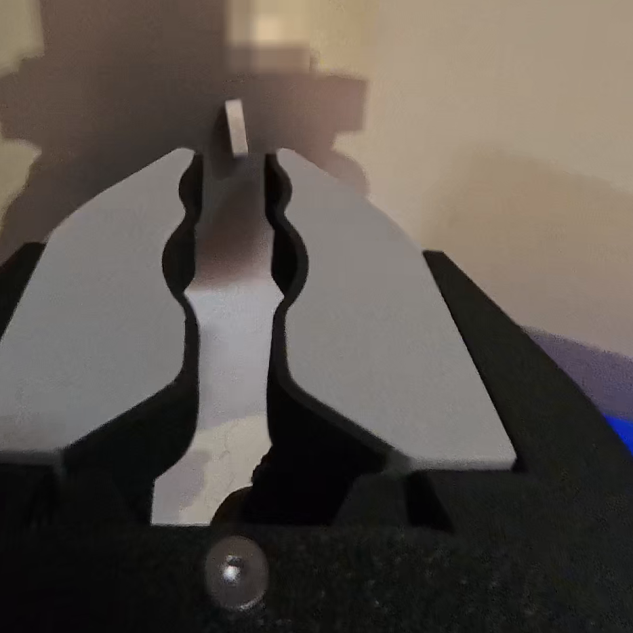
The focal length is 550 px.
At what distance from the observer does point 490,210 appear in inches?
6.87

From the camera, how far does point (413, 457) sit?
2.83 inches

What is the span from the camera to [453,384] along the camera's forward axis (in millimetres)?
80

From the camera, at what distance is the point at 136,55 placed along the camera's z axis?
12.1 centimetres

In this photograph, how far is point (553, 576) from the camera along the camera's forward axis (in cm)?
6.6

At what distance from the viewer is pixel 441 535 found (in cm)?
6.2

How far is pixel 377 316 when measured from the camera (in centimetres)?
8.7
